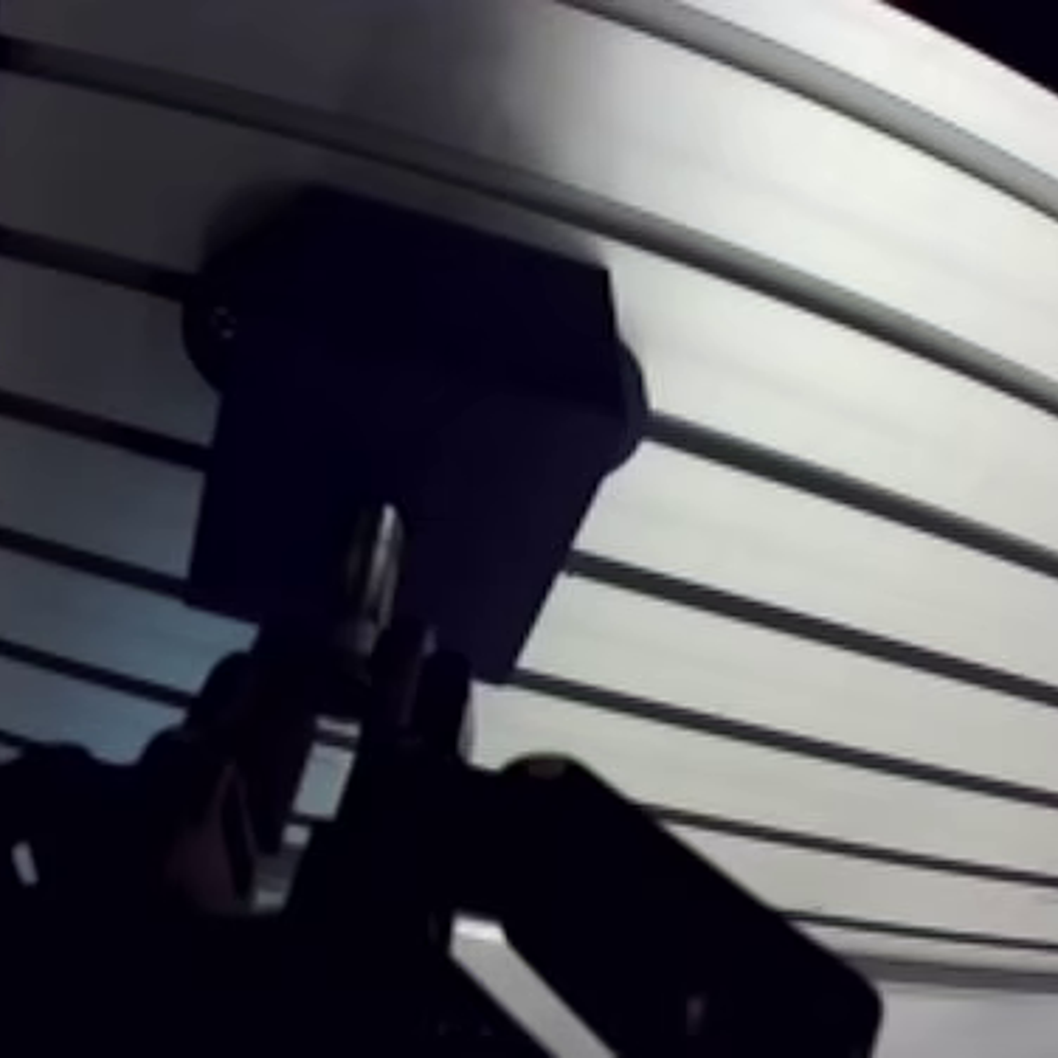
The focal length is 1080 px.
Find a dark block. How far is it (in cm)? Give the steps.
Position in the image: (403, 344)
Edges: (214, 384), (595, 486)
Size in the image = sqrt((595 - 214)^2 + (486 - 384)^2) = 394 px
Actual size: about 7.5 cm
Distance = focal length * actual size / size in the image = 1080 * 7.5 / 394 = 20.6 cm
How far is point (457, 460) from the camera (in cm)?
20.4
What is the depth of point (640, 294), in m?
0.26
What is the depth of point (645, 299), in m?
0.26
